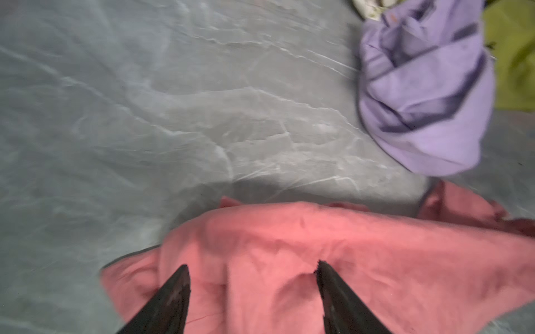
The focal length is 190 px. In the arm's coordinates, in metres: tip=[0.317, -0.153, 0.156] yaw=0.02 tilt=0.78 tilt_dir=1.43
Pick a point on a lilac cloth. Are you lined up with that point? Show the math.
Lilac cloth: pixel (426, 91)
Going straight down, the gripper lands at: (241, 256)
Error right in the picture ≈ 0.241 m
Error up in the picture ≈ 0.185 m
Picture right, in the arm's axes = (cos(yaw), sin(yaw)) = (cos(0.02), sin(0.02)) = (1.000, 0.020)
Picture up, in the arm's axes = (-sin(yaw), cos(yaw)) = (-0.020, 1.000)
Move = error right × picture right + error up × picture up = 0.241 × (1.000, 0.020) + 0.185 × (-0.020, 1.000) = (0.237, 0.190) m
New position = tip + move = (0.317, -0.153) + (0.237, 0.190) = (0.554, 0.037) m
Length of the move = √(0.237² + 0.190²) = 0.304 m
Lined up (within 0.02 m)? 0.304 ≥ 0.02, so no
